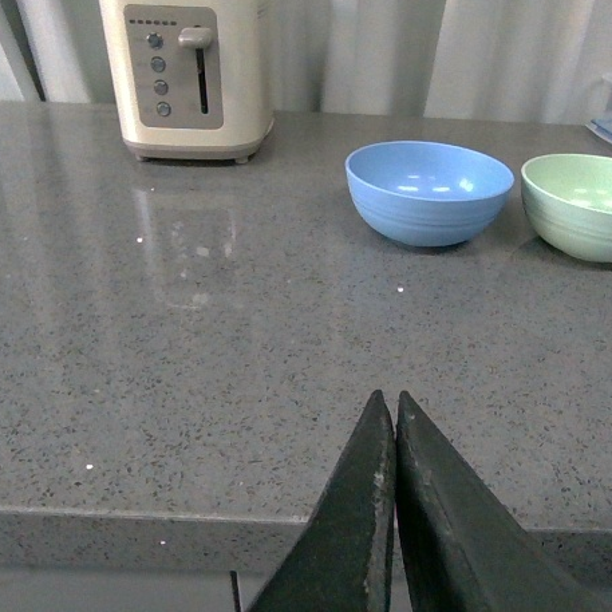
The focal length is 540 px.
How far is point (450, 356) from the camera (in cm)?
31.5
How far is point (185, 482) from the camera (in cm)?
23.4
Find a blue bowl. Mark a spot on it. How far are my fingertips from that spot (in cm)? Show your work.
Where the fingertips would meet: pixel (380, 411), depth: about 10.2 cm
Blue bowl: pixel (411, 206), depth: about 37.5 cm
Ahead = object depth - fingertip depth = 37.5 - 10.2 = 27.3 cm
Right of the fingertips: about 4.6 cm
Down from the fingertips: about -8.6 cm
Distance = sqrt(ahead^2 + right^2 + down^2) = sqrt(27.3^2 + 4.6^2 + (-8.6)^2) = 29.0 cm
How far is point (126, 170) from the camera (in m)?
0.56
